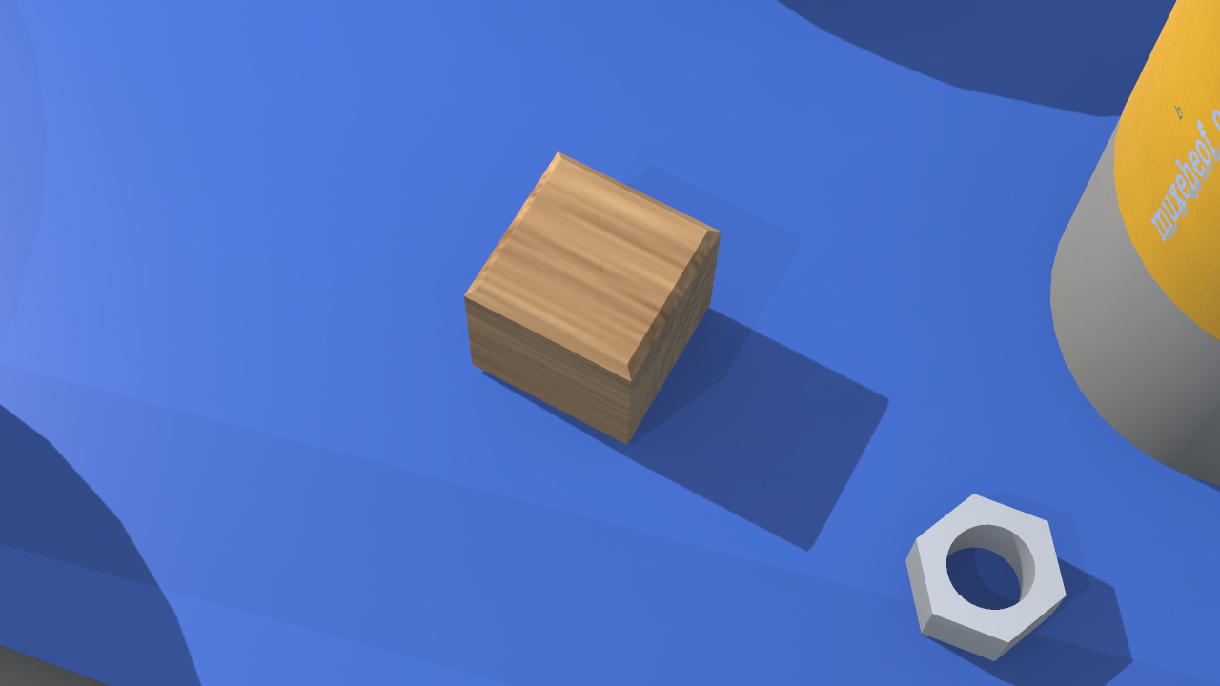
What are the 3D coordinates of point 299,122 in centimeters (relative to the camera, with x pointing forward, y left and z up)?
(31.7, 5.0, 3.6)

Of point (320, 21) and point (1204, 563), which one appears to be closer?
point (1204, 563)

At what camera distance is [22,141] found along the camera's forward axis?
314mm

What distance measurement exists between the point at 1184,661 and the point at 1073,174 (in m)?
0.081

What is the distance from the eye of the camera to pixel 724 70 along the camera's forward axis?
322 millimetres

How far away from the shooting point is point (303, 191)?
0.311 meters

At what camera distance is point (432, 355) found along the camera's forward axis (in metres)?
0.300

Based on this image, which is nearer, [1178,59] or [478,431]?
[1178,59]

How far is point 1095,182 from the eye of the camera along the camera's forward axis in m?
0.282

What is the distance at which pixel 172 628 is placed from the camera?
0.281 meters

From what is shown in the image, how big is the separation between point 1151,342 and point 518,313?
0.088m

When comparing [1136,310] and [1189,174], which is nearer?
[1189,174]

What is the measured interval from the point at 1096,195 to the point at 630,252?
0.067 m

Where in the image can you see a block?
(591,296)

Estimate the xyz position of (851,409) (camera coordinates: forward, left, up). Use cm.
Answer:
(29.7, -3.7, -1.0)

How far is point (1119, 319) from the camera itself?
277mm

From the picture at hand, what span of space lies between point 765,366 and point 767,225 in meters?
0.024

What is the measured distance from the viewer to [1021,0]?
1.078 feet
